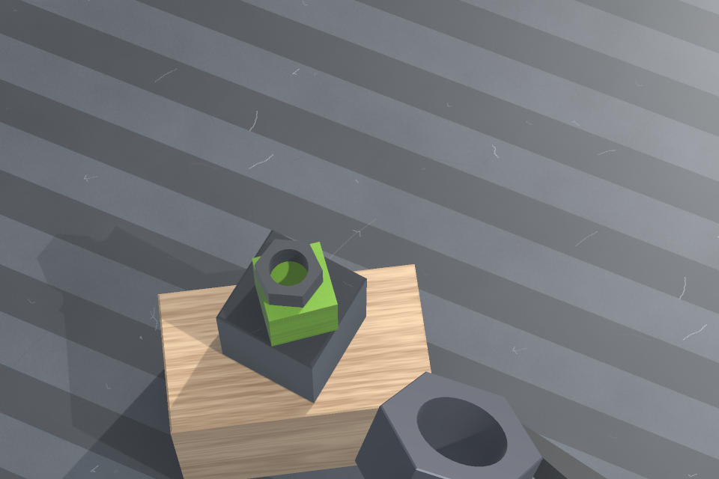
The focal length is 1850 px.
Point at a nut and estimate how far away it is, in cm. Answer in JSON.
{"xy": [449, 429], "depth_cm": 40.7}
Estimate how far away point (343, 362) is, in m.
0.661
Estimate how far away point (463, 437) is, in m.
0.407
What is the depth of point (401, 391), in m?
0.397
